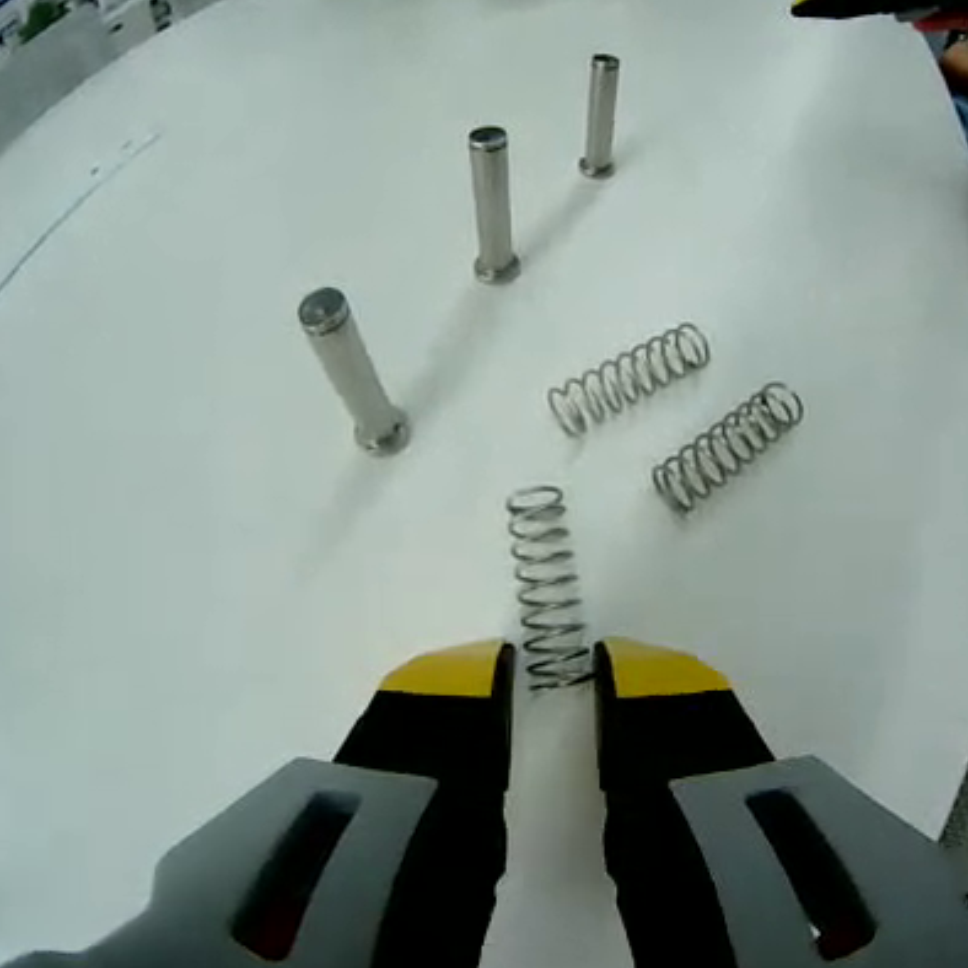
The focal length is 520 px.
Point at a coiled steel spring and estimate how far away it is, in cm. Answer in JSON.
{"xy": [556, 654], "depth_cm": 12.3}
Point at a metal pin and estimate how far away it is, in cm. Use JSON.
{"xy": [382, 421], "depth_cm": 14.3}
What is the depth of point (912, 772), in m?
0.10
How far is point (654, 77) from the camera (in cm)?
28.6
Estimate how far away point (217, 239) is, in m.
0.20
